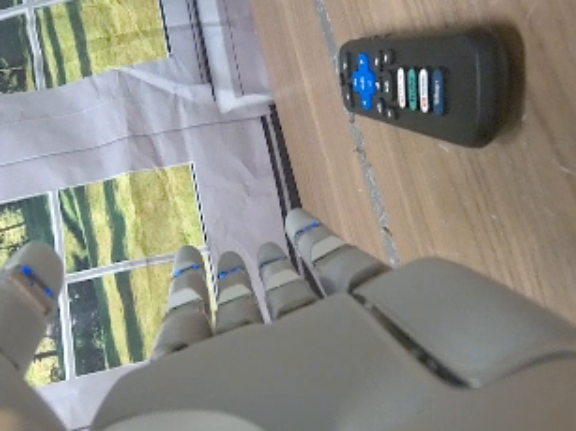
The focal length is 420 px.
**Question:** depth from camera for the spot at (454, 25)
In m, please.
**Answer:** About 0.197 m.

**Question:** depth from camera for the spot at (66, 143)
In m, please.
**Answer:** About 0.539 m.

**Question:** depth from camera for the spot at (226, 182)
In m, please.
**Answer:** About 0.569 m.

